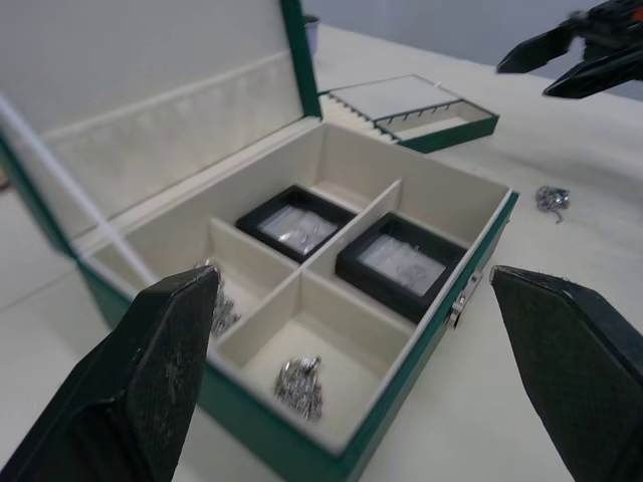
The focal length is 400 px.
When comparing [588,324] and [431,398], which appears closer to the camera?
[588,324]

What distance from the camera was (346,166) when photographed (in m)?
0.351

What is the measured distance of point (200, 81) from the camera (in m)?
0.281

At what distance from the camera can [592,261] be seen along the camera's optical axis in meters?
0.311

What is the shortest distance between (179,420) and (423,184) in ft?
0.907

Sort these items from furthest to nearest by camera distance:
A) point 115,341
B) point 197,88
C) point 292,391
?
point 197,88 → point 292,391 → point 115,341

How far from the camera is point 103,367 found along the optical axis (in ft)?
0.197

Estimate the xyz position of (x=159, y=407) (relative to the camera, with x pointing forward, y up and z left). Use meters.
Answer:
(0.065, -0.028, 0.027)

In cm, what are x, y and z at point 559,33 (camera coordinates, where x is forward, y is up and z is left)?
(34.6, 18.1, -20.9)

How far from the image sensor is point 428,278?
0.889 feet

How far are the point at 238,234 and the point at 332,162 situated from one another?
13.6 cm

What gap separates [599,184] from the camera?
401 mm

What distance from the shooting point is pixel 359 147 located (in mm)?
333

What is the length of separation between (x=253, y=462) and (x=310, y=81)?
28.6 cm

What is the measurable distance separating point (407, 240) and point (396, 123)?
0.217 meters

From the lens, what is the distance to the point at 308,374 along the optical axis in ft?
0.701

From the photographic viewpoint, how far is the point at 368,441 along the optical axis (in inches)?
5.48

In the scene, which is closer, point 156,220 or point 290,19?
point 156,220

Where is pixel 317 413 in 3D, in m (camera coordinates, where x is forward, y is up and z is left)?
(0.201, -0.088, 0.002)

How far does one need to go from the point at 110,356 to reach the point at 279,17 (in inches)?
12.95

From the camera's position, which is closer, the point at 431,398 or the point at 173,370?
the point at 173,370

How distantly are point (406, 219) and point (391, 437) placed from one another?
0.159 meters

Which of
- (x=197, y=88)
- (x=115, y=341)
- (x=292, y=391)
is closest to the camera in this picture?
(x=115, y=341)
